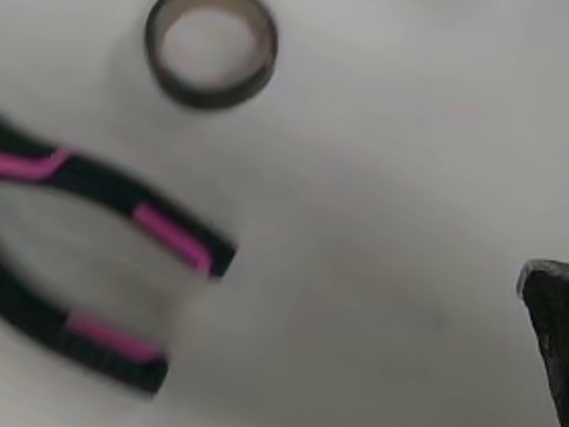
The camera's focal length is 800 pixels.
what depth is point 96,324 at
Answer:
Approx. 21.6 cm.
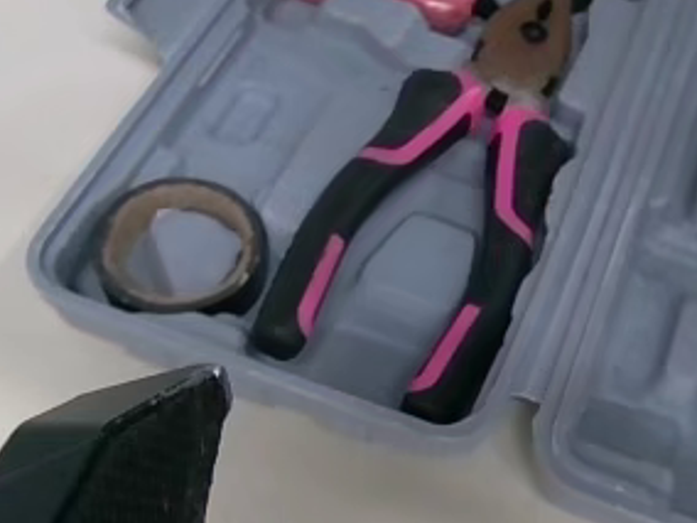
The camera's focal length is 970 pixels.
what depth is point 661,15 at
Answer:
Approx. 29.1 cm.
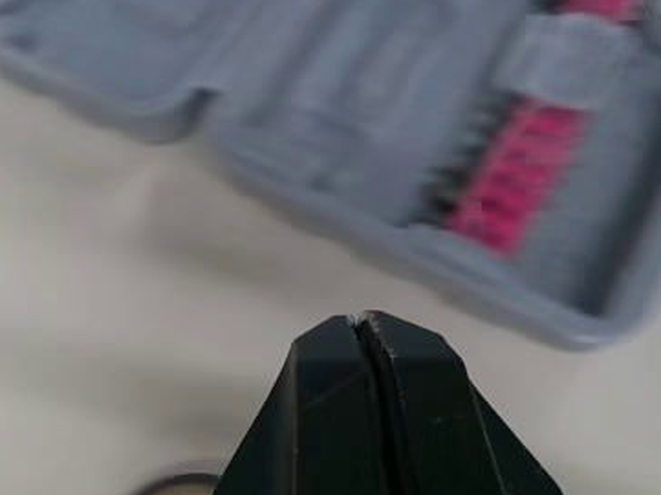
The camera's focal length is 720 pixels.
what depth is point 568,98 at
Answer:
Approx. 19.8 cm.
